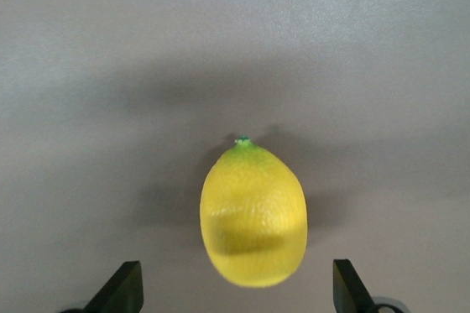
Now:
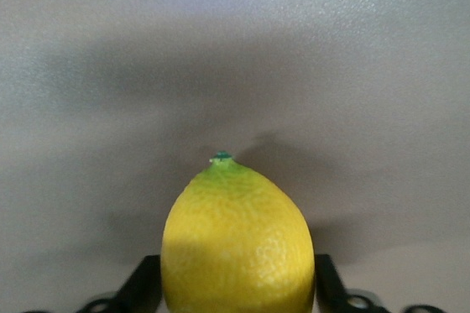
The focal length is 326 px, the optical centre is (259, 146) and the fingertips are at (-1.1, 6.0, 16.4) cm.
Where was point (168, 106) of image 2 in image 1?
[202, 106]
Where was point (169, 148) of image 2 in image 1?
[202, 136]
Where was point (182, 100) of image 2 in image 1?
[213, 101]
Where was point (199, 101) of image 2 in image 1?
[225, 102]
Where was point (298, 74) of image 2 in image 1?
[297, 83]
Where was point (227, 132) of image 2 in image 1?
[244, 124]
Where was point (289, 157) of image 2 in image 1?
[290, 142]
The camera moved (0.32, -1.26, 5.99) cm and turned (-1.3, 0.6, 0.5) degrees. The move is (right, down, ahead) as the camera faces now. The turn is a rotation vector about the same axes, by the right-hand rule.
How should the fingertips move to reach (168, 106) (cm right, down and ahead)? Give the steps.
Same point in image 1: (202, 106)
Lens distortion: small
Without the rotation = (202, 106) rotated by (1.3, -0.6, -0.5) degrees = (198, 99)
Shift in x = 198 − 168 = 30 px
Pixels from centre = 198 − 259 = -61 px
Depth = (focal length × move right − pixels from centre × move ahead) ÷ shift = (326 × 0.32 − (-61) × 5.99) ÷ 30 = (104.32 − (-365.39)) ÷ 30 = 469.71 ÷ 30 = 15.7 cm
Right of the camera = (x − centre x) × depth ÷ focal length = (168 − 259) × 15.7 ÷ 326 = -4.4 cm
Down from the camera = (y − centre y) × depth ÷ focal length = (106 − 146) × 15.7 ÷ 326 = -1.9 cm
From the fingertips = (right, down, depth) − fingertips = (-4.4, -1.9, 15.7) − (-1.1, 6.0, 16.4) = (-3.3, -7.9, -0.7) cm
Between the fingers? no
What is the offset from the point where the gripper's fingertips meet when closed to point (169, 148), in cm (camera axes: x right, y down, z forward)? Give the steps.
Same point in image 1: (202, 136)
Lens distortion: small
Without the rotation = (202, 136) rotated by (1.3, -0.6, -0.5) degrees = (198, 129)
Shift in x = 198 − 169 = 29 px
Pixels from centre = 198 − 259 = -61 px
Depth = (focal length × move right − pixels from centre × move ahead) ÷ shift = (326 × 0.32 − (-61) × 5.99) ÷ 29 = (104.32 − (-365.39)) ÷ 29 = 469.71 ÷ 29 = 16.2 cm
Right of the camera = (x − centre x) × depth ÷ focal length = (169 − 259) × 16.2 ÷ 326 = -4.5 cm
Down from the camera = (y − centre y) × depth ÷ focal length = (148 − 146) × 16.2 ÷ 326 = 0.1 cm
From the fingertips = (right, down, depth) − fingertips = (-4.5, 0.1, 16.2) − (-1.1, 6.0, 16.4) = (-3.4, -5.9, -0.2) cm
Between the fingers? no
